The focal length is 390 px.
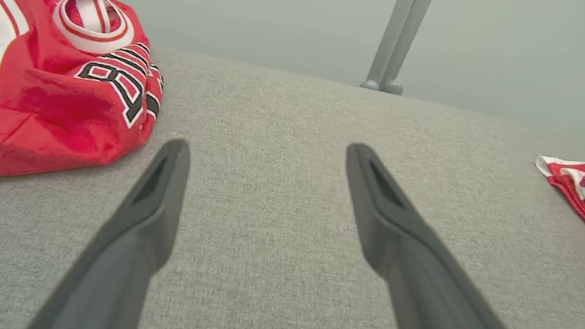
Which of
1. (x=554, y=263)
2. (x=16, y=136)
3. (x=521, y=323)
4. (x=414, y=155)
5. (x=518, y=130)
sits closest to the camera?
(x=16, y=136)

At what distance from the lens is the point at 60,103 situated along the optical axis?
22.8 cm

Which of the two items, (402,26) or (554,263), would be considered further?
(402,26)

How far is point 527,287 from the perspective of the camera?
0.264 metres

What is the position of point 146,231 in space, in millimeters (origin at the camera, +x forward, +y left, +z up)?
(73, 28, -13)

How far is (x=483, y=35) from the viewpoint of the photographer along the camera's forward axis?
2.414ft

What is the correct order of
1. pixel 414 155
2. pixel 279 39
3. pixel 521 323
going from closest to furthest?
pixel 521 323, pixel 414 155, pixel 279 39

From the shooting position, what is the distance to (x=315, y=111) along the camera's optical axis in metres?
0.371

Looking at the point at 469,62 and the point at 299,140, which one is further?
the point at 469,62

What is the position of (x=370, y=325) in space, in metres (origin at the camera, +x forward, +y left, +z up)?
(0.216, -0.040, -0.084)

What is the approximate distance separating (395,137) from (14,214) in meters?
0.303

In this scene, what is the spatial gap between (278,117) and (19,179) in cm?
20.2

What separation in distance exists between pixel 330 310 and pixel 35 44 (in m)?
0.252

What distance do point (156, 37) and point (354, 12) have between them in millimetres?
360

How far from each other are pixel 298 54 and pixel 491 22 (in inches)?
13.88

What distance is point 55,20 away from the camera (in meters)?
0.266

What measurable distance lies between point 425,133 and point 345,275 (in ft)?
0.683

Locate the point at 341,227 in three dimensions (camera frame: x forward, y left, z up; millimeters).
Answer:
(260, -31, -40)

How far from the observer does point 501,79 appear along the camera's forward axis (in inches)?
31.31

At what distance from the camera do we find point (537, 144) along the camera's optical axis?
17.51 inches

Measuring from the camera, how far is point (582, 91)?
0.823 metres

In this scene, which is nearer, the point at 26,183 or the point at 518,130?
the point at 26,183

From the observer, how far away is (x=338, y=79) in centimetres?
76.2
